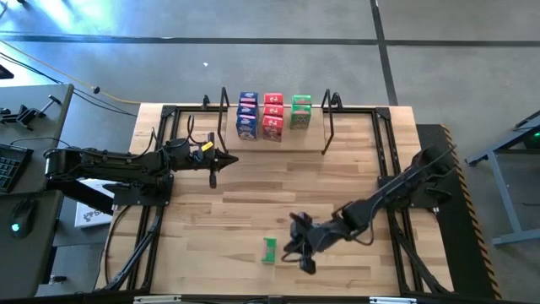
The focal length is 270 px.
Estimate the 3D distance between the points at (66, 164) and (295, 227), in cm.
63.9
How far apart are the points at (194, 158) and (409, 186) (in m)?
0.615
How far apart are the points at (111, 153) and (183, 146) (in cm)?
19.7
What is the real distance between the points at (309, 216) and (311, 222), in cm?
1.9
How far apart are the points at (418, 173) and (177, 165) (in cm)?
67.6
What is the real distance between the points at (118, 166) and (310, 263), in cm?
60.3
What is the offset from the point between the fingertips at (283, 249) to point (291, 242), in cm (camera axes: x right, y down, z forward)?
2.2, -2.8, -2.1
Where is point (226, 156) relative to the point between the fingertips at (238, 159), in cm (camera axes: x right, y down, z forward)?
-3.7, -0.9, -1.7
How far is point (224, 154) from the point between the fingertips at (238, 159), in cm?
4.8
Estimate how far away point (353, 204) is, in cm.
69.5
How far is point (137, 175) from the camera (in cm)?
88.7
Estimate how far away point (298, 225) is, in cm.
73.7
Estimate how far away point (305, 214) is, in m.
0.823
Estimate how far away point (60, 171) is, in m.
0.699
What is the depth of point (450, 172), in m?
0.651
